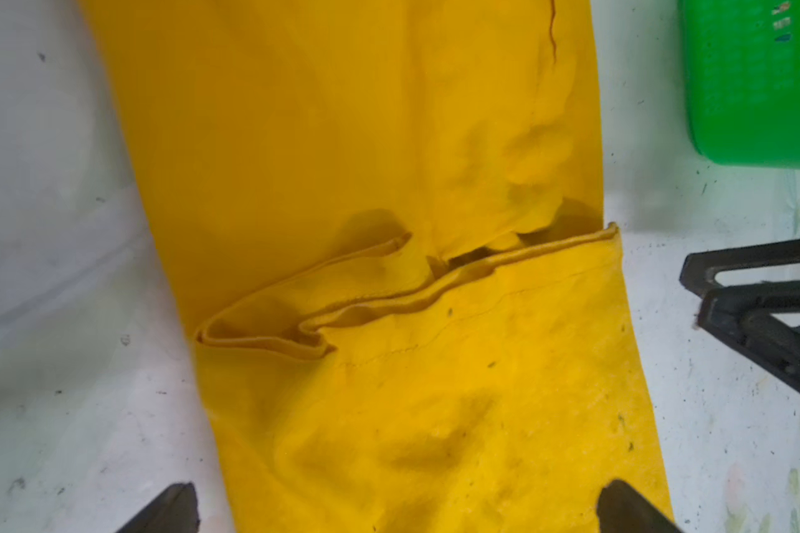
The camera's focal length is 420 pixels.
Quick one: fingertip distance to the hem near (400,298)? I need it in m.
0.068
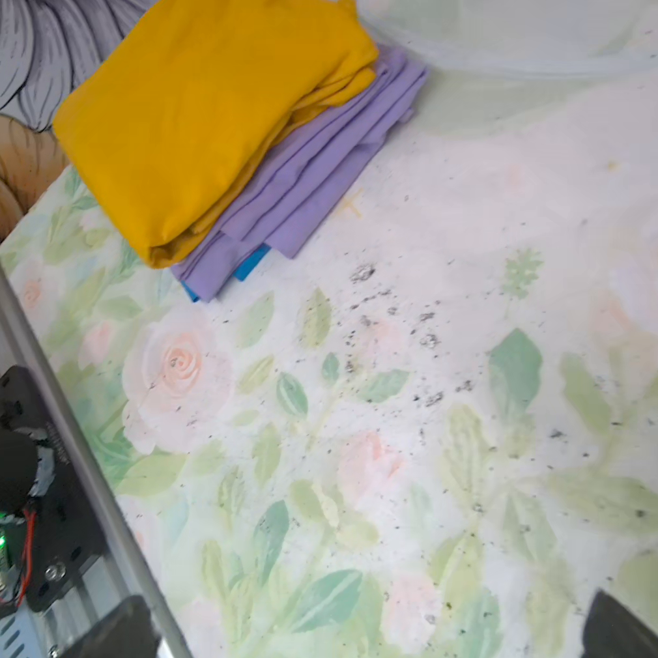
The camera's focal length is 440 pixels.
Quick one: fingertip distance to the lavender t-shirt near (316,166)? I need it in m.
0.295
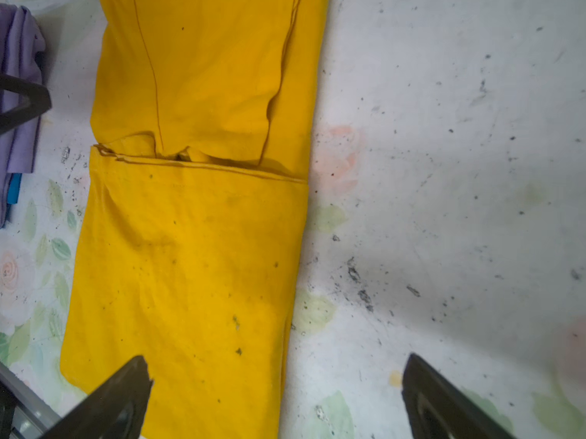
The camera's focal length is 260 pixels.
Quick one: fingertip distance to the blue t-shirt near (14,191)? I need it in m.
0.384
